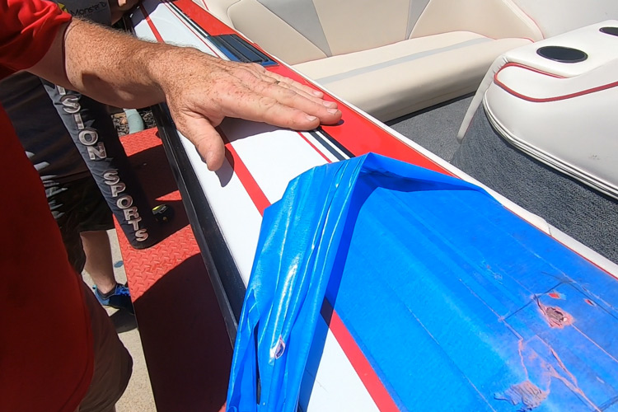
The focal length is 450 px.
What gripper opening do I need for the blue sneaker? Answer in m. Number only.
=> 0.12
